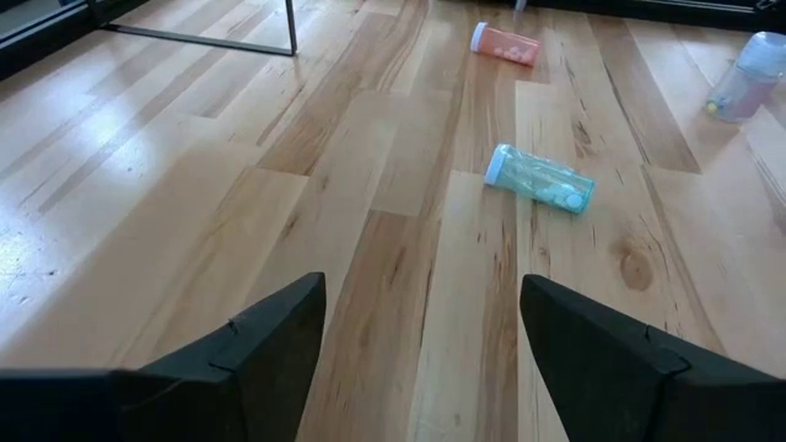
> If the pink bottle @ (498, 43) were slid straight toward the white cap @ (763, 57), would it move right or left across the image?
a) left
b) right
b
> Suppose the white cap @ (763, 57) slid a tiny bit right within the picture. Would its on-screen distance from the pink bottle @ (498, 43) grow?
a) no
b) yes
b
